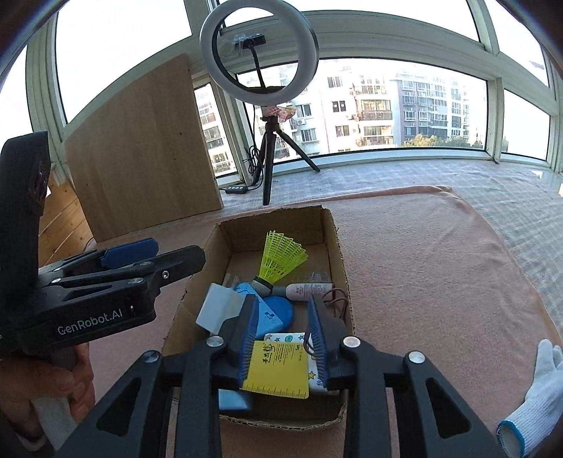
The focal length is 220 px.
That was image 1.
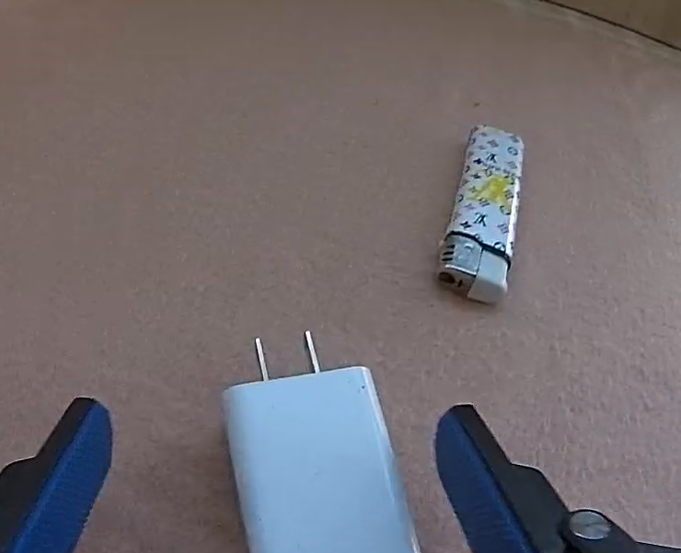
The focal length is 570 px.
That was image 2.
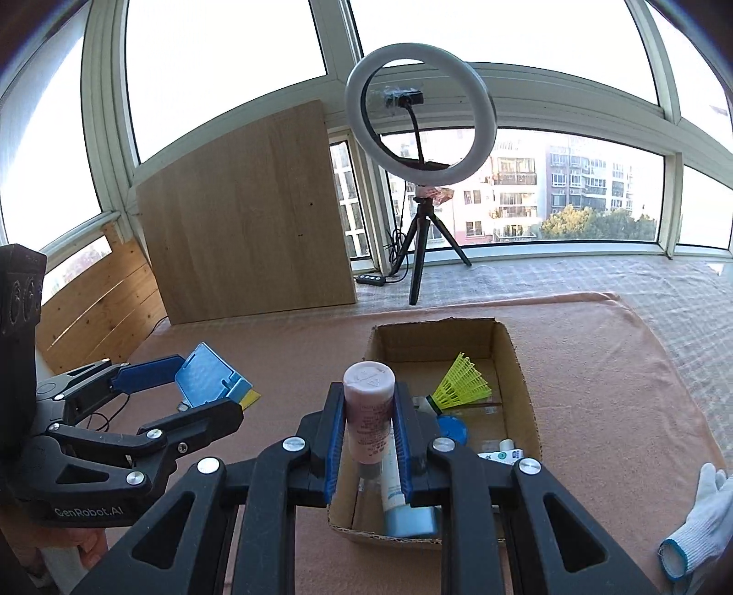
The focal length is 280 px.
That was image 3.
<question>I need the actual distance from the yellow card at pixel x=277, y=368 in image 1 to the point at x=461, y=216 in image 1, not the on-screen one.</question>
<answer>40.1 cm</answer>
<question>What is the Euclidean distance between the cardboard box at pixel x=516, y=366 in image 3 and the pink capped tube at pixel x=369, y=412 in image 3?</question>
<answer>22.7 cm</answer>
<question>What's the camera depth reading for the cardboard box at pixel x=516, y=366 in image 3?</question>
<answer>26.8 cm</answer>
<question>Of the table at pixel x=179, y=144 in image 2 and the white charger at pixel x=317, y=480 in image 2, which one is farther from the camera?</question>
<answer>the table</answer>
